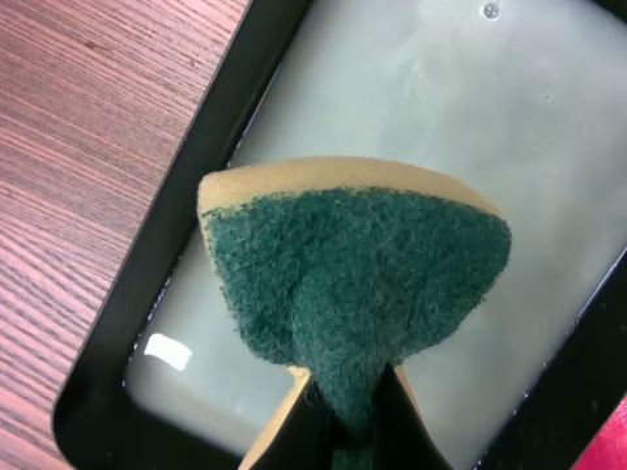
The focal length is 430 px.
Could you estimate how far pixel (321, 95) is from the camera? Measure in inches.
It's about 7.1 in away.

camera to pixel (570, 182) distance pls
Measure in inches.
I'd say 6.8 in.

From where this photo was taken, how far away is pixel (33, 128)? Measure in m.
It's about 0.197 m away.

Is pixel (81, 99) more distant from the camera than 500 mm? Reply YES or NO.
NO

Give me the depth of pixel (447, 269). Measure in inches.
Depth: 3.0 in.

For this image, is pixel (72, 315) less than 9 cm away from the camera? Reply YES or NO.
NO

